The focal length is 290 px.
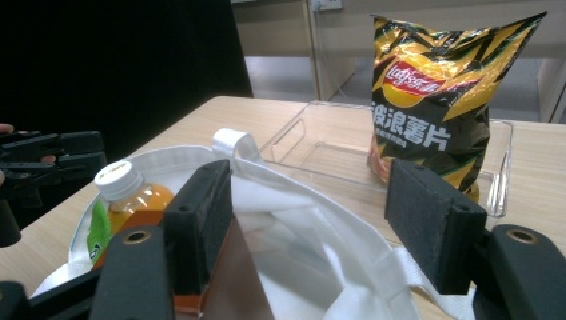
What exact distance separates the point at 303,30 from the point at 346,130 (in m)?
1.34

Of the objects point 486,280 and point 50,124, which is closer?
point 486,280

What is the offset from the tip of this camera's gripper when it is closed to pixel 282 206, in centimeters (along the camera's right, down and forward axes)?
(-0.9, 3.6, 16.3)

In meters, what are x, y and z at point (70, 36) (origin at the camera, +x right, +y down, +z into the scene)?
(-0.803, -0.469, 1.087)

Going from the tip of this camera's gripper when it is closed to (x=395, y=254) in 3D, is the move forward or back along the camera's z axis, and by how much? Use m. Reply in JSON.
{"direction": "forward", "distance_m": 0.066}

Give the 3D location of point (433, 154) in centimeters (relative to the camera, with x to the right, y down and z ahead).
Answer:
(13.7, -0.6, 26.3)

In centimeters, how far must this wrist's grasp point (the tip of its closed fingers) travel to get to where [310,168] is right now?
32.9

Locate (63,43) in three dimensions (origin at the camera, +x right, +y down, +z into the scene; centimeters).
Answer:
(-81.9, -43.9, 107.5)

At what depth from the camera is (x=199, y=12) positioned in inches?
53.30

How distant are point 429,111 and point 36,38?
4.297ft

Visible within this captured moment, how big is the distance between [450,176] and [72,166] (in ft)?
1.21

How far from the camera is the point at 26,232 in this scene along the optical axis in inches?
17.70

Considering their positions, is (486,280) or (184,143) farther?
(184,143)

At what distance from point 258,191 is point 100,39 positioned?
1260 millimetres

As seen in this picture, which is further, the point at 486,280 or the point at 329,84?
the point at 329,84

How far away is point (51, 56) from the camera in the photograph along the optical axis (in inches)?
41.44

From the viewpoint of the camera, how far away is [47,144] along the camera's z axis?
31.5 cm

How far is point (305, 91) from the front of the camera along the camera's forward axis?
2.08 meters

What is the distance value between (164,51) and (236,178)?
1346mm

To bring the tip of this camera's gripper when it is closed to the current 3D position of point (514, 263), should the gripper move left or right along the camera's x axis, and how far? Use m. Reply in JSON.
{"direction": "right", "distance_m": 0.036}

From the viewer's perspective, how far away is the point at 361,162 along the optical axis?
0.43 meters

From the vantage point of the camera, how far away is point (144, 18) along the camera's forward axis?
1.30 metres

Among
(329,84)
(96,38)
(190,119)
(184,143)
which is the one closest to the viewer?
(184,143)

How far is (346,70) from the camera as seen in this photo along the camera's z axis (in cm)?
205.9

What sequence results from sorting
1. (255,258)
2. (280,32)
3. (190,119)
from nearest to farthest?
(255,258)
(190,119)
(280,32)

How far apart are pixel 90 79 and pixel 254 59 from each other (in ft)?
6.15

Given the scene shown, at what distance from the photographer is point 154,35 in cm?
134.5
